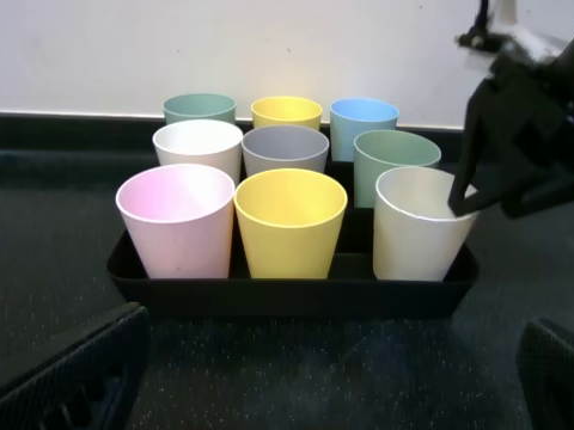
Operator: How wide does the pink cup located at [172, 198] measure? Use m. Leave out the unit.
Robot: 0.064
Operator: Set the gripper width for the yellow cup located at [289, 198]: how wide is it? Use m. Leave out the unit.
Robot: 0.064
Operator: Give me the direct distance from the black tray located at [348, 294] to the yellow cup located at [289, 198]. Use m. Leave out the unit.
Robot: 0.083
